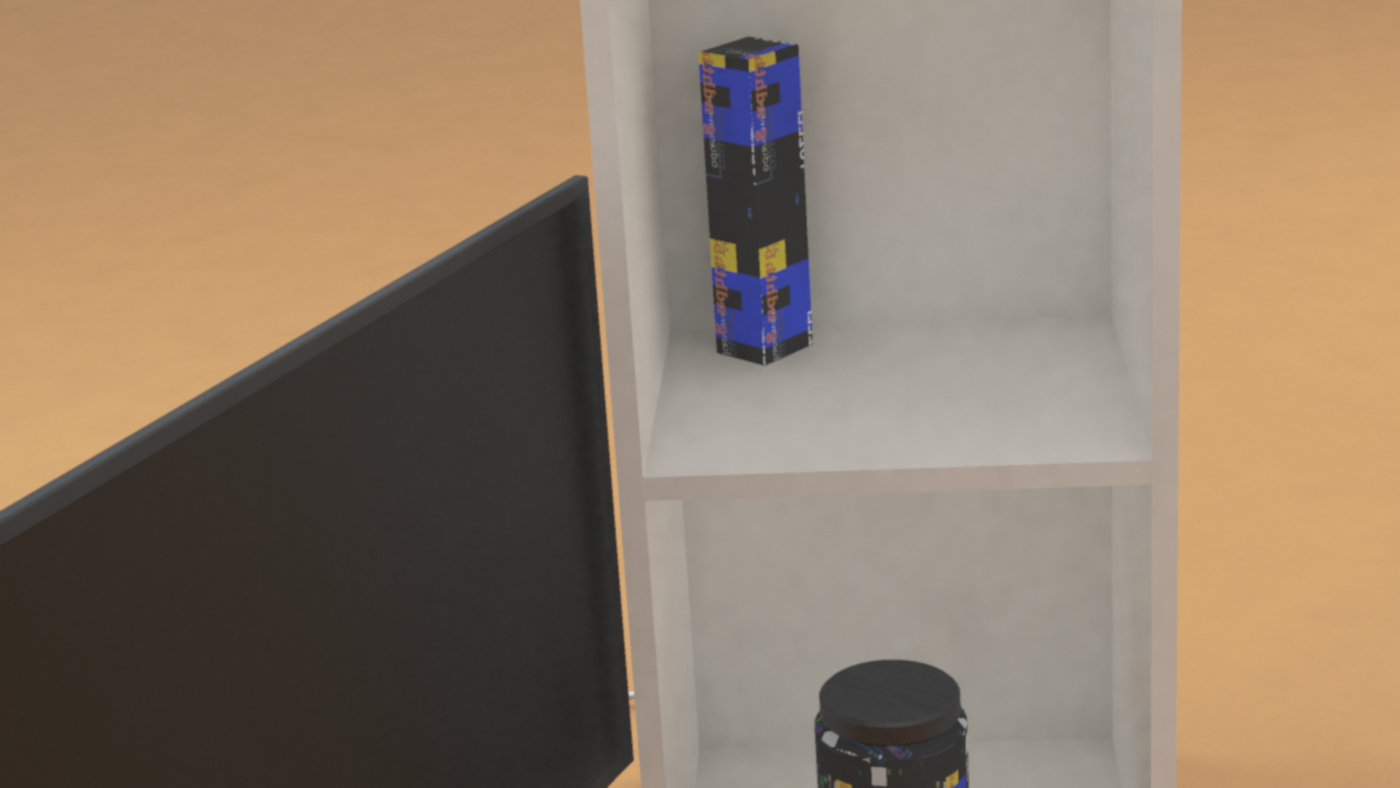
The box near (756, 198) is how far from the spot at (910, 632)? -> About 0.33m.
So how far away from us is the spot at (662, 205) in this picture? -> I'd say 1.56m.
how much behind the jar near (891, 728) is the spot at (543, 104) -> About 1.86m further away.
